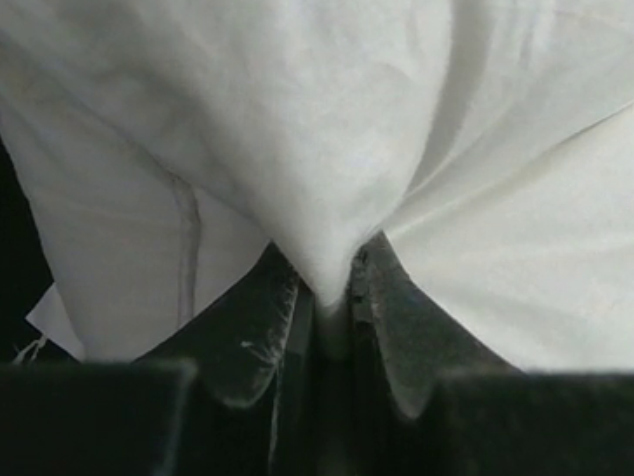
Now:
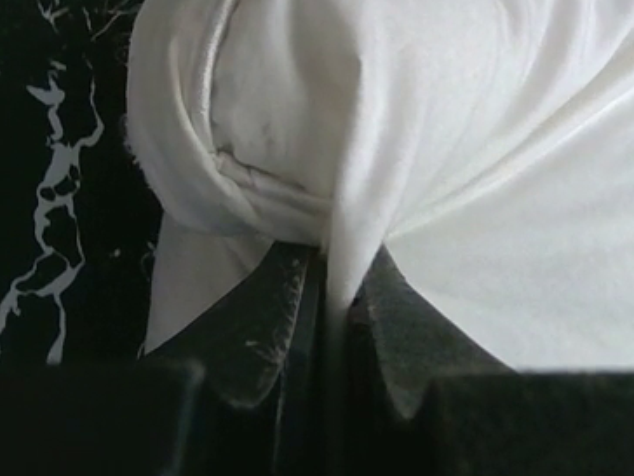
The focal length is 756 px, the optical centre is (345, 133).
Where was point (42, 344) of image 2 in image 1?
out of view
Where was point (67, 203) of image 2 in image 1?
out of view
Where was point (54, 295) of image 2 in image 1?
out of view
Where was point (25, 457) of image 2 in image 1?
on the gripper
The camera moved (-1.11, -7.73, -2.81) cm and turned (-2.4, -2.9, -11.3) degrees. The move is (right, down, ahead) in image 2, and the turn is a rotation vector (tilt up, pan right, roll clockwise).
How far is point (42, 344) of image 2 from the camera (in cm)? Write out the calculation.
Same point in image 1: out of view, so can't triangulate
Depth by eye ≈ 28.2 cm
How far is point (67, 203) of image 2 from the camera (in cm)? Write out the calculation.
Same point in image 1: out of view, so can't triangulate
Depth by eye ≈ 27.6 cm
